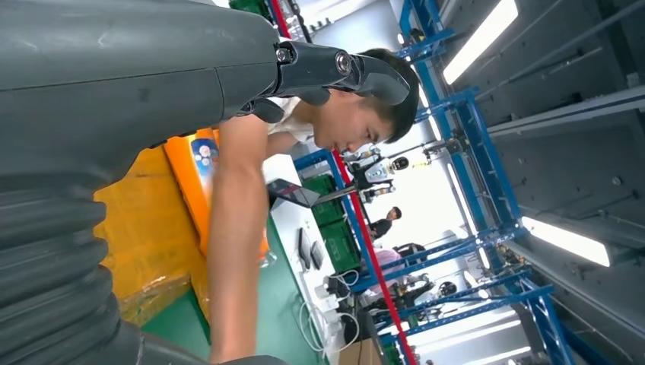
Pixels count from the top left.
Query: Under 300 mm from the camera, point column 198, row 237? Write 1 for yes and 0 for no.
Result: 0
